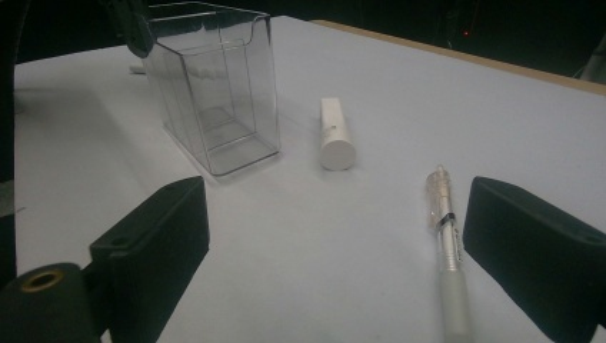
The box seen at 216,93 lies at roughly 19.0 cm from the camera.
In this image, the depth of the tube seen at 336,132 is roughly 23.2 cm.
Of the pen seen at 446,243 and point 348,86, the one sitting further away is point 348,86.
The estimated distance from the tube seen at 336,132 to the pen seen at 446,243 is 10.8 cm.
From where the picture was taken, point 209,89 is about 18.5 cm away.
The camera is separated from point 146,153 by 26.2 cm.
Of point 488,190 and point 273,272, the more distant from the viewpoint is point 273,272.
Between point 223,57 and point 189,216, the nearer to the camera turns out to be point 189,216.
